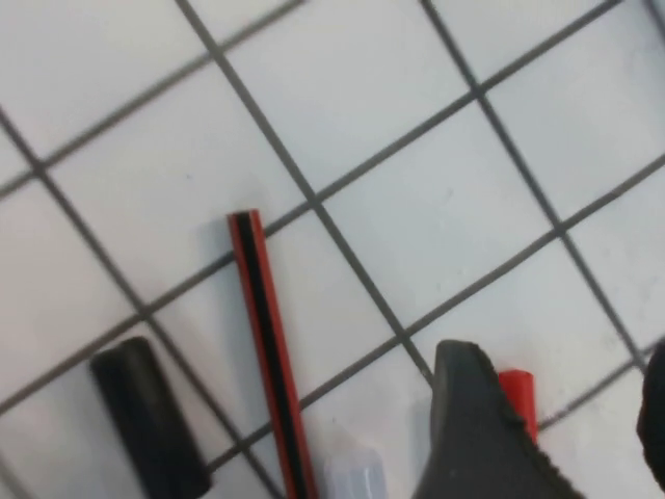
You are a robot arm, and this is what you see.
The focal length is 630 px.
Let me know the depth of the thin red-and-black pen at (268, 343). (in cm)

Relative to the camera, the thin red-and-black pen at (268, 343) sits at a depth of 14.6 centimeters.

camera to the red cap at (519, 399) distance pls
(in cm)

Seen from the camera, the red cap at (519, 399) lies at a depth of 15.2 centimeters.

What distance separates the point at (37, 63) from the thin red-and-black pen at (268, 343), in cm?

The straight-line distance between the point at (37, 63) and the thin red-and-black pen at (268, 343) is 8.0 centimeters.

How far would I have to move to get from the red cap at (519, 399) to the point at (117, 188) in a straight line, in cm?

The actual distance between the red cap at (519, 399) and the point at (117, 188) is close to 10.6 centimeters.

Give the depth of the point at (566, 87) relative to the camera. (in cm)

From the viewpoint of this photo, the point at (566, 87) is 15.3 centimeters away.

